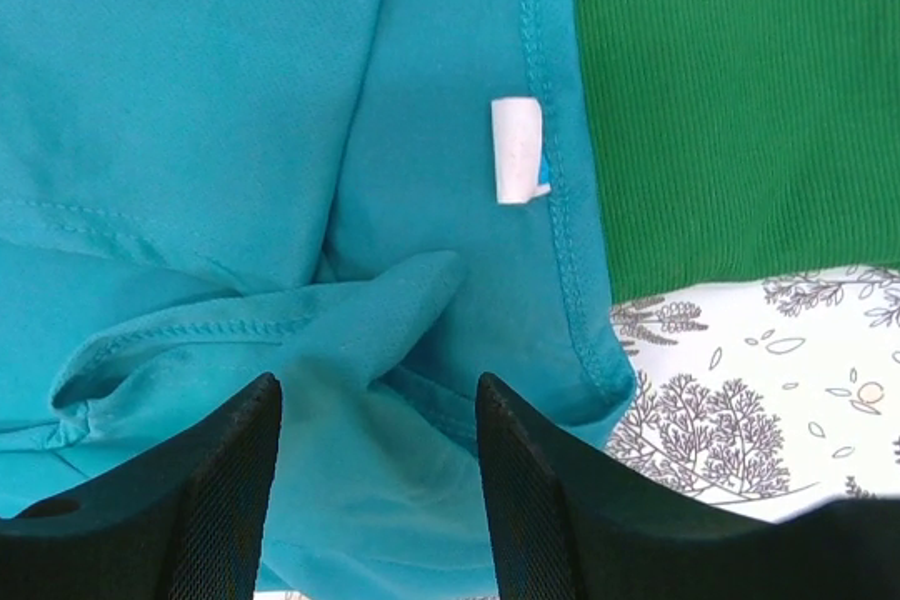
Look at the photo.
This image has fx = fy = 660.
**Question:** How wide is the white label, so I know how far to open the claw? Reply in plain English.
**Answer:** About 1.2 cm.

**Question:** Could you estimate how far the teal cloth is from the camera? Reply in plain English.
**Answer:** Approximately 17.6 cm.

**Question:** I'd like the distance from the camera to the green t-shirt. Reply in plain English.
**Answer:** I'd say 16.8 cm.

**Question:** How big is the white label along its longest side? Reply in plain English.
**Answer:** Best guess, 2.7 cm.

